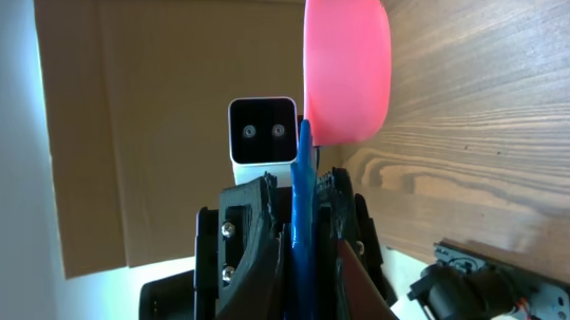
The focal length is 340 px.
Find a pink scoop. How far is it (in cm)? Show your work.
Location: (346, 31)
Endpoints: (304, 65), (390, 65)
Span in pixels = 390 − 304 = 86 px
Actual span ≈ 3.2 cm
Distance from the camera = focal length × actual span ÷ span in pixels = 340 × 3.2 ÷ 86 = 12.7 cm
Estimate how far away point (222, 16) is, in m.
0.95
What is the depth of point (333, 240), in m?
0.09
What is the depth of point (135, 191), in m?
0.86
